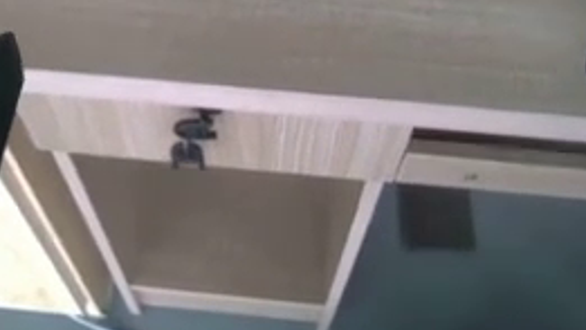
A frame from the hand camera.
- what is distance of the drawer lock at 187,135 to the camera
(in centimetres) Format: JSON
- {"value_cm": 49.5}
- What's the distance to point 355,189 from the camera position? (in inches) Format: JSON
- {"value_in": 27.9}
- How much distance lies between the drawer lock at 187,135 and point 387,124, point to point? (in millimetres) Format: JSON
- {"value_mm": 135}
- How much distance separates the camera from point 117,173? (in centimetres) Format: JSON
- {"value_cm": 83.2}
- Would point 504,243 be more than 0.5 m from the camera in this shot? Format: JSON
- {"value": true}
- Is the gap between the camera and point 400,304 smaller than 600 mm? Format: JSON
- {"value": false}
